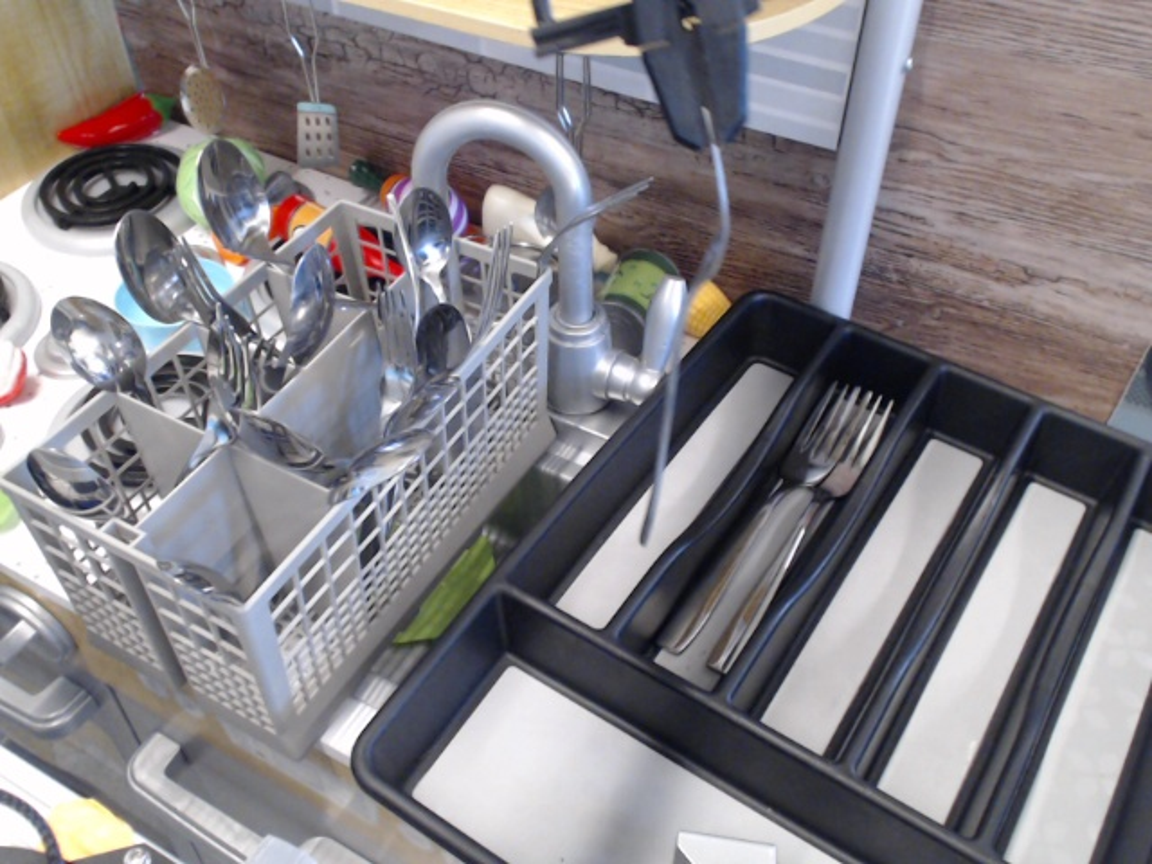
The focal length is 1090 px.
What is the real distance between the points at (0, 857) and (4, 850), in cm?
0.2
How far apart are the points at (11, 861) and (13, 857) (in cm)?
0.1
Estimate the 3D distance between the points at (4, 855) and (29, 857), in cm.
0.6
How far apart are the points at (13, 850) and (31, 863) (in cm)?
0.6
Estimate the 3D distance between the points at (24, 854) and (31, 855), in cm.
0.2
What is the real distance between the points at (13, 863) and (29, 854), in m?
0.004
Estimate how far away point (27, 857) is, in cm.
25.3
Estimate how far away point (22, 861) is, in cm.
25.2
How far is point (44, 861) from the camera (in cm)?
25.2
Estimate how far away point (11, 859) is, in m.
0.252
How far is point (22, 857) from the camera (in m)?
0.253
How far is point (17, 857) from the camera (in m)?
0.253
